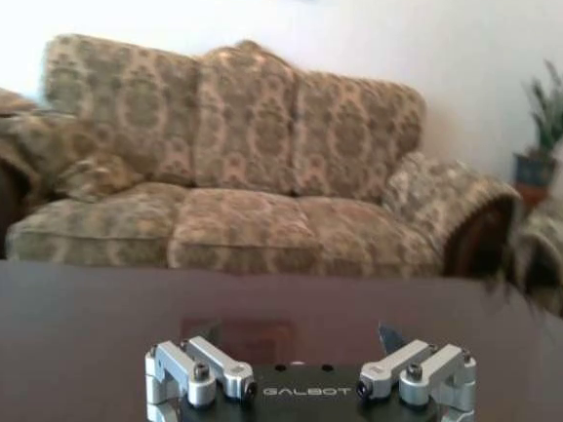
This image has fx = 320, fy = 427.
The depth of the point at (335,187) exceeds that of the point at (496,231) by 0.5 metres.
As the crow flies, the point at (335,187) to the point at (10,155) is 1.5 metres.
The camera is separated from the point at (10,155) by 1.2 metres.
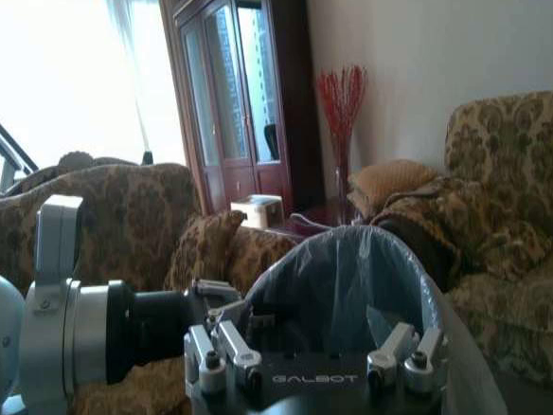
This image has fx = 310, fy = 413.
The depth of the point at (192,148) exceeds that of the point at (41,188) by 2.4 metres.
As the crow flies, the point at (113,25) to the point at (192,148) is 1.2 metres.
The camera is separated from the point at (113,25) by 3.3 metres.
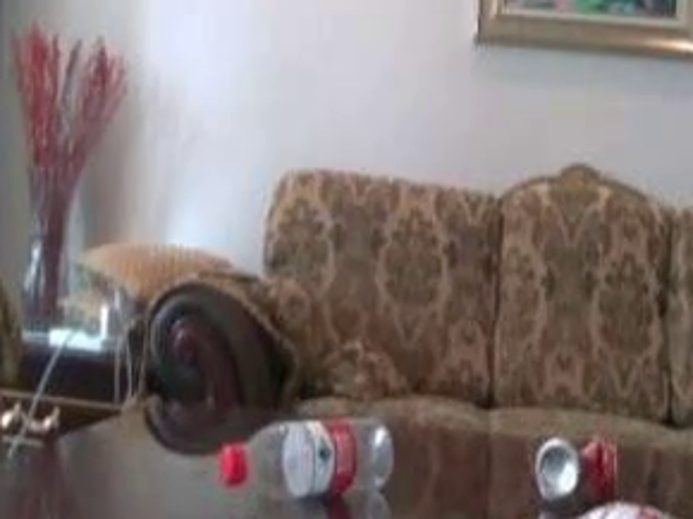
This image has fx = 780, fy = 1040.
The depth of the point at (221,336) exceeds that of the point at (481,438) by 0.7 metres.
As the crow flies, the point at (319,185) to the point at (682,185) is 1.3 metres.
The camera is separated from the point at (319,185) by 2.6 metres.
